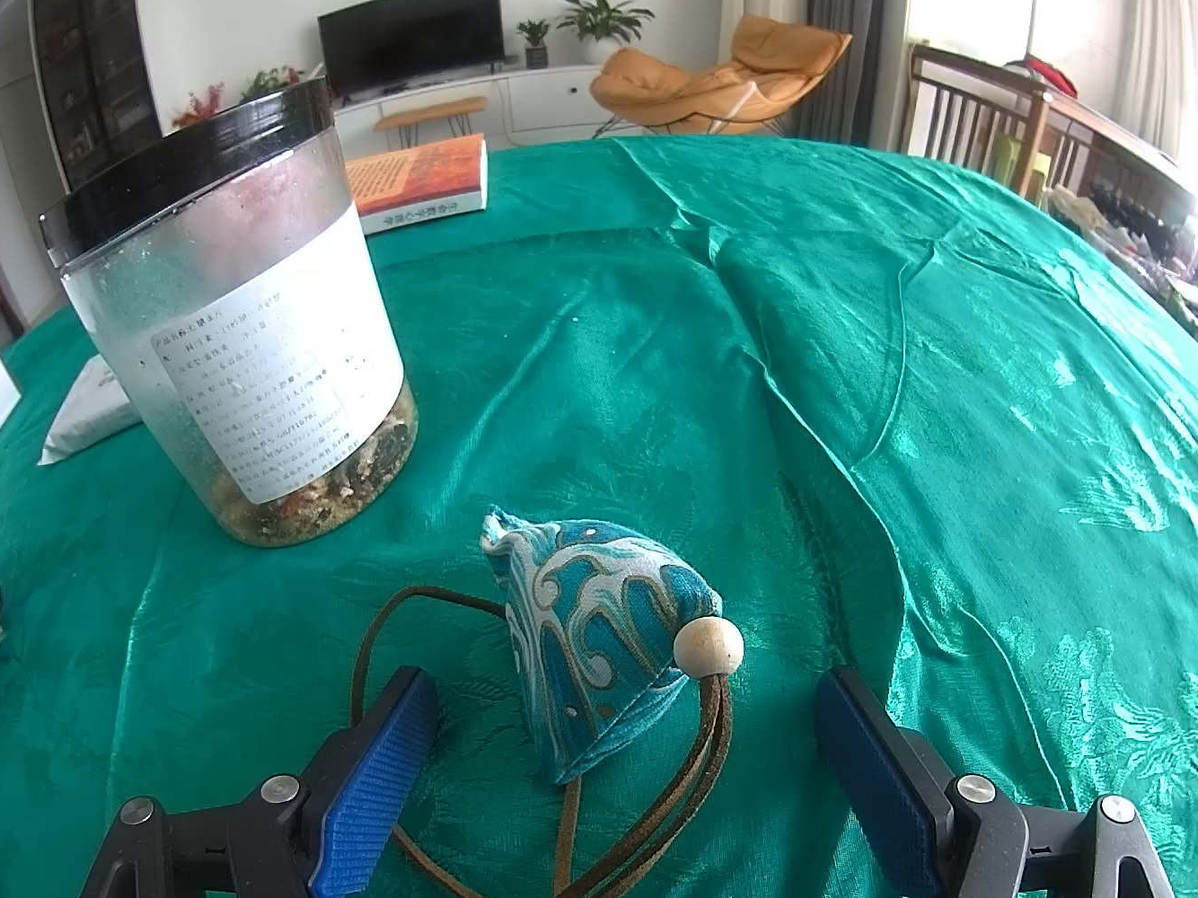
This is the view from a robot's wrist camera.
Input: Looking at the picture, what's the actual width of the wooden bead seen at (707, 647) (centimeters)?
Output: 1.0 centimeters.
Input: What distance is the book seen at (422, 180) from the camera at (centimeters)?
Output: 28.8 centimeters.
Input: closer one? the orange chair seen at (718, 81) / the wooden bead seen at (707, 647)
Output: The wooden bead.
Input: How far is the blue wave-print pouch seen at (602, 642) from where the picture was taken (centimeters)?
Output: 8.5 centimeters.
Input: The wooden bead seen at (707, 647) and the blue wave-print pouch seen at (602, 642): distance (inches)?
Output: 0.7 inches.
